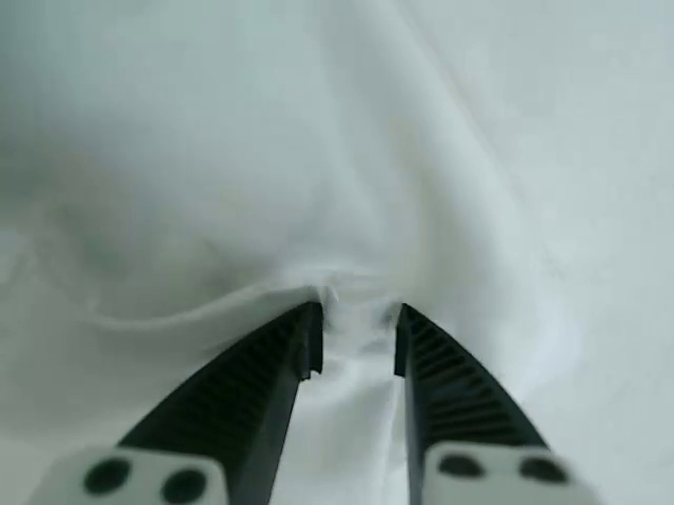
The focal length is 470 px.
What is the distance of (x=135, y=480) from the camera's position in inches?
2.83

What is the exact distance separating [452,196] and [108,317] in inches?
4.11

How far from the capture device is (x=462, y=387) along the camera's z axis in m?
0.098

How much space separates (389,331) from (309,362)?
0.026 m

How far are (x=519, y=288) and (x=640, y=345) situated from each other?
4.4cm

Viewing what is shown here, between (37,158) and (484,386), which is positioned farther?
(37,158)

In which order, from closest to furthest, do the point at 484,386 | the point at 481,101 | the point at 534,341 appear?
the point at 484,386 < the point at 481,101 < the point at 534,341

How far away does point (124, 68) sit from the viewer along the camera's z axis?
0.375 ft

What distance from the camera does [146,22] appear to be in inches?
4.41

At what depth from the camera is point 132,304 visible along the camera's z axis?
0.456 ft

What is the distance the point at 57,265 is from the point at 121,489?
0.085 meters

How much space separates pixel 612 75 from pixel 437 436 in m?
0.096

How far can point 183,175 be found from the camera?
0.407 ft

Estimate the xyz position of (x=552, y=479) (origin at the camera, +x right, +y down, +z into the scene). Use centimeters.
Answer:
(3.2, 3.5, 7.3)

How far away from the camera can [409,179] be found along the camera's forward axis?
123mm

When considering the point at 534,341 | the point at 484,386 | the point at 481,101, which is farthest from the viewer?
the point at 534,341

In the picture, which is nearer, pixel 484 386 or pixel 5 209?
pixel 484 386

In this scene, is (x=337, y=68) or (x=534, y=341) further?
(x=534, y=341)

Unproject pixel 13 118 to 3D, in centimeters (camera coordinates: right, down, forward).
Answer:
(-8.4, -3.4, 11.9)

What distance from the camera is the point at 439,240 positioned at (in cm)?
12.9

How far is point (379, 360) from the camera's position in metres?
0.141

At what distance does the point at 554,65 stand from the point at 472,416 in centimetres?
8.5

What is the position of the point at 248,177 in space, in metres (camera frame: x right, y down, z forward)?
(-0.026, -0.020, 0.124)
